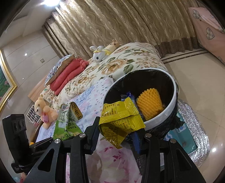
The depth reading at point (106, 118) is 10.4 centimetres.
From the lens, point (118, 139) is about 10.8 centimetres away.
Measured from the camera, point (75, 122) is 19.1 centimetres away.
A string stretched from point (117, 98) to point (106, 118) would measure 19.2 centimetres.
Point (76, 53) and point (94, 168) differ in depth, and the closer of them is point (94, 168).
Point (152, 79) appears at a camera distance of 26.1 centimetres.
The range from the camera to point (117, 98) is 29.4 centimetres.
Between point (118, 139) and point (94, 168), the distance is 12.6 centimetres.
